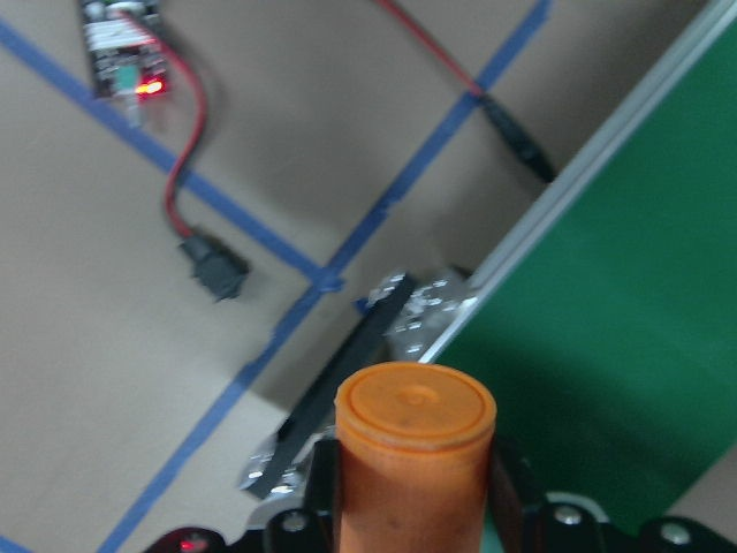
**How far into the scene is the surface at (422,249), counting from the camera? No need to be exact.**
293 millimetres.

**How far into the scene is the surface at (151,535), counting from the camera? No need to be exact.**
319 millimetres.

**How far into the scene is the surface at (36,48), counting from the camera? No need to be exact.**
253 millimetres.

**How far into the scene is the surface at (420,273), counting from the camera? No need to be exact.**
296 millimetres.

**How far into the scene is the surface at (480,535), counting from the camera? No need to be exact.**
106 millimetres.

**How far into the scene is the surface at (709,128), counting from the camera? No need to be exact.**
220 millimetres.

